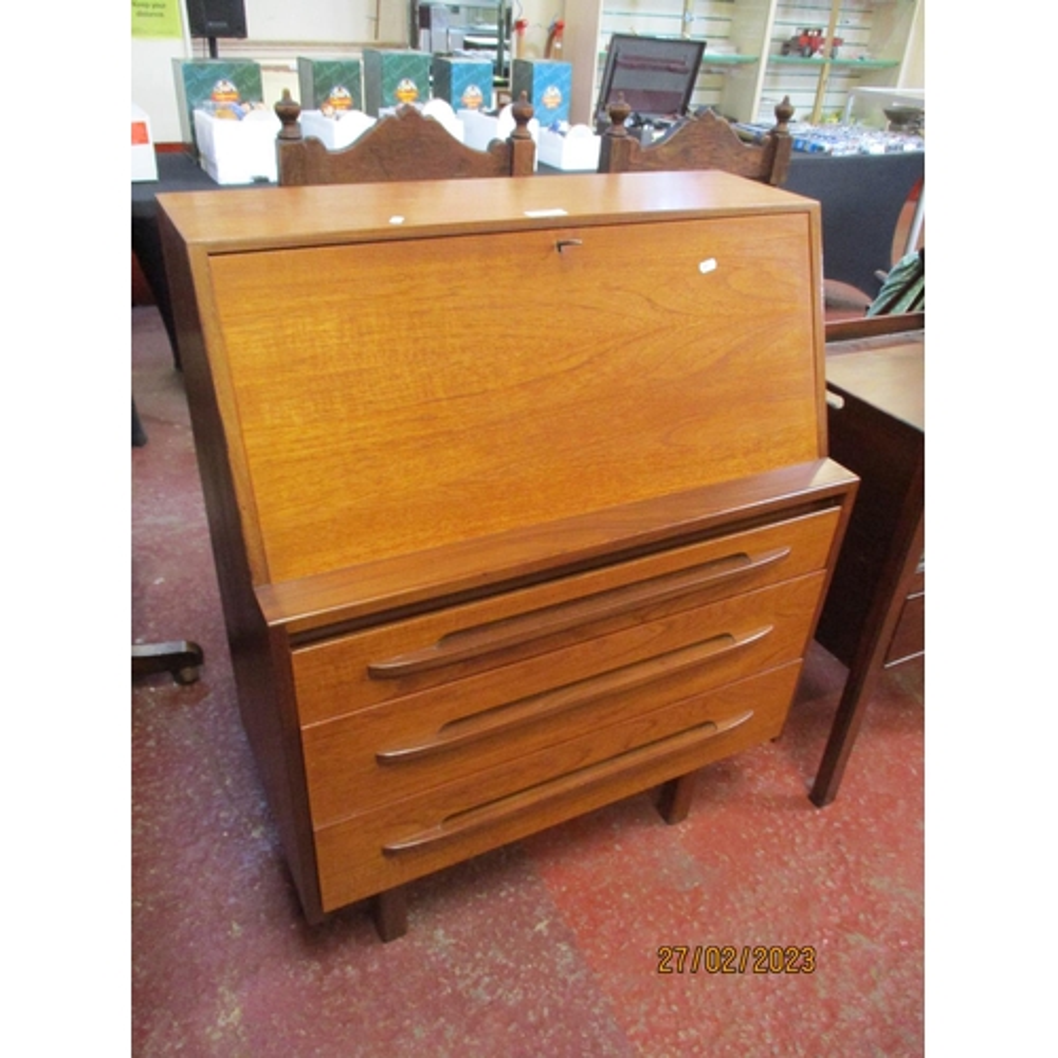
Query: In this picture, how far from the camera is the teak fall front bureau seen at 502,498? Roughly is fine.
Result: 150 centimeters.
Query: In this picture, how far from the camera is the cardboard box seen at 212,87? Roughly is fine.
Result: 302 centimeters.
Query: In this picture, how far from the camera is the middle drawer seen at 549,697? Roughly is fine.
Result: 162 centimeters.
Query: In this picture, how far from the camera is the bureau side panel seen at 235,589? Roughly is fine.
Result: 165 centimeters.
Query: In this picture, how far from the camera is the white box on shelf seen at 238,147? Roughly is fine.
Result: 290 centimeters.
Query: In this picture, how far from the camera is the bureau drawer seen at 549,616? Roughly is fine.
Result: 153 centimeters.
